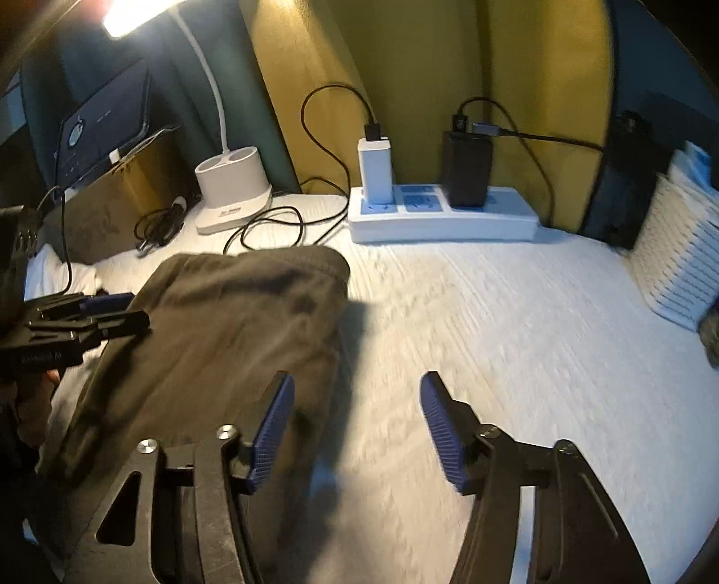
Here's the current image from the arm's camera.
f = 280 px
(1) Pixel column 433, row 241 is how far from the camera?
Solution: Approximately 24.3cm.
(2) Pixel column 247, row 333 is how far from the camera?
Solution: Approximately 16.4cm.
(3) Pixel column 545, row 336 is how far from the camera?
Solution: Approximately 16.5cm.
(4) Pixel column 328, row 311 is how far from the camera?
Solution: Approximately 16.2cm.
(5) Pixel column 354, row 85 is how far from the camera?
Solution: Approximately 18.6cm.
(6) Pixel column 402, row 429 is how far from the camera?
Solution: Approximately 14.1cm.
